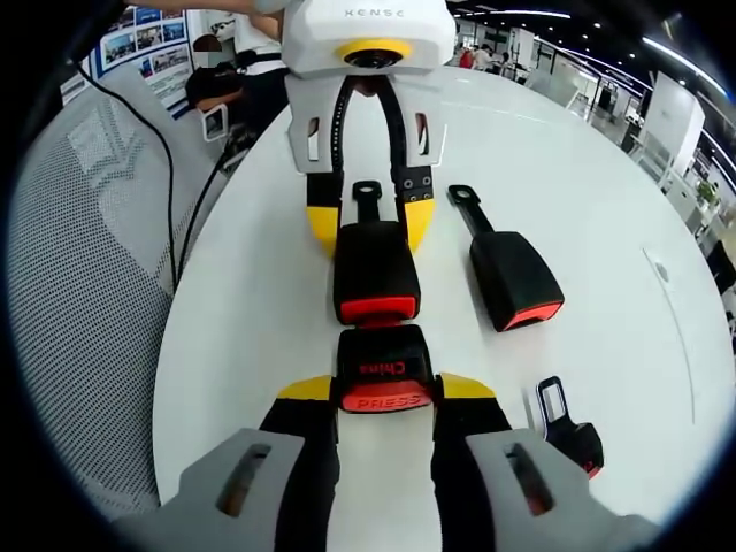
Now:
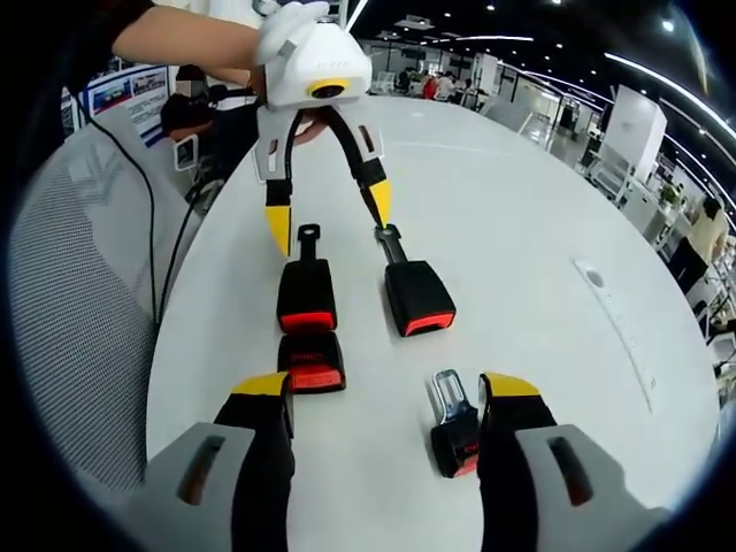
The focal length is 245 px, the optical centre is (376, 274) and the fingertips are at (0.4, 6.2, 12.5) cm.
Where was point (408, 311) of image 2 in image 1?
[512, 299]
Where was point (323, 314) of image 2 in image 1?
[402, 300]
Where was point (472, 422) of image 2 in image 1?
[573, 441]
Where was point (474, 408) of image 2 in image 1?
[575, 425]
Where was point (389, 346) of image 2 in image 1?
[480, 342]
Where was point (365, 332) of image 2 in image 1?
[449, 323]
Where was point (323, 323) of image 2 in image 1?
[402, 312]
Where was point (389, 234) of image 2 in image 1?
[465, 196]
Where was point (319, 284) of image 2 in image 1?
[391, 259]
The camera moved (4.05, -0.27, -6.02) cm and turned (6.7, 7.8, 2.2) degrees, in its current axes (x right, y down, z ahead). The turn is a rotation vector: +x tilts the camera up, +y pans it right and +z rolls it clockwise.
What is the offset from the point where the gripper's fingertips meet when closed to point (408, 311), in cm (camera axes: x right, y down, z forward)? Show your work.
Same point in image 1: (512, 299)
Lens distortion: too large to triangulate
Depth by eye ≈ 20.3 cm
Right of the camera = (x - centre x) * depth / focal length = (408 - 376) * 20.3 / 245 = 2.7 cm
Down from the camera = (y - centre y) * depth / focal length = (311 - 274) * 20.3 / 245 = 3.1 cm
Offset = (right, down, depth) - fingertips = (2.7, 3.1, 20.3) - (0.4, 6.2, 12.5) = (2.3, -3.1, 7.8) cm
Is that point where the fingertips would close? no
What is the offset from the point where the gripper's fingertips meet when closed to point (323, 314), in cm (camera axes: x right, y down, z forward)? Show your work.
Same point in image 1: (402, 300)
Lens distortion: small
With the camera's turn undone = (402, 300) rotated by (-6.7, -7.8, -2.2) degrees = (370, 329)
Disparity in x = 370 - 323 = 47 px
Pixels from centre = 370 - 376 = -6 px
Depth = (focal length * move right - pixels from centre * move ahead) / disparity = (245 * 4.05 - (-6) * (-6.02)) / 47 = (992.25 - 36.12) / 47 = 956.13 / 47 = 20.3 cm
Right of the camera = (x - centre x) * depth / focal length = (323 - 376) * 20.3 / 245 = -4.4 cm
Down from the camera = (y - centre y) * depth / focal length = (314 - 274) * 20.3 / 245 = 3.3 cm
Offset = (right, down, depth) - fingertips = (-4.4, 3.3, 20.3) - (0.4, 6.2, 12.5) = (-4.8, -2.9, 7.8) cm
Is that point where the fingertips would close? no
